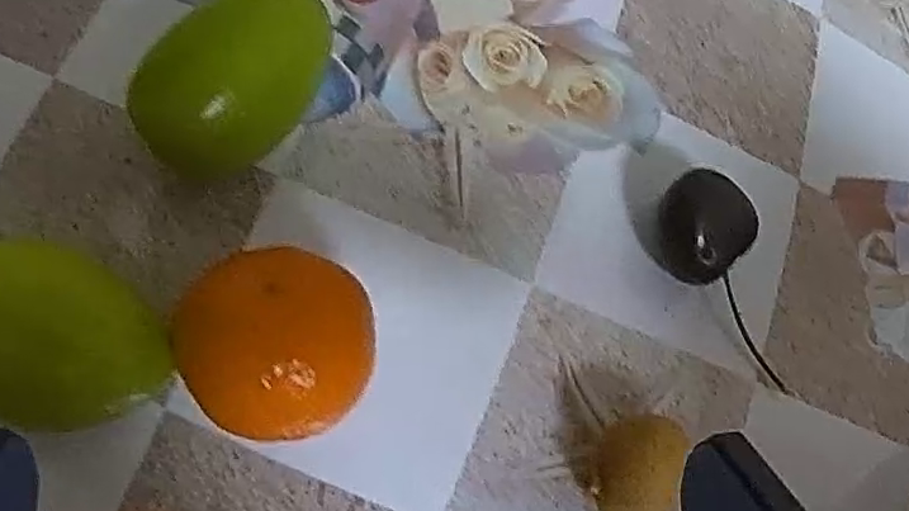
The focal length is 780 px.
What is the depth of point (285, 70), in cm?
17.0
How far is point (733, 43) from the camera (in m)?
0.215
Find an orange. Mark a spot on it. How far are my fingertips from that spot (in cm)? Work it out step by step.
Where the fingertips would meet: pixel (351, 408), depth ≈ 13.1 cm
Orange: pixel (271, 340), depth ≈ 14.5 cm
Forward = object depth - fingertip depth = 14.5 - 13.1 = 1.4 cm
Right of the fingertips ≈ -1.5 cm
Down from the fingertips ≈ -0.9 cm
Straight-line distance = sqrt(forward^2 + right^2 + down^2) = sqrt(1.4^2 + (-1.5)^2 + (-0.9)^2) = 2.2 cm
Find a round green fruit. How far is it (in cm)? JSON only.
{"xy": [32, 334], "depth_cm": 14.1}
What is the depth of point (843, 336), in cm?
18.6
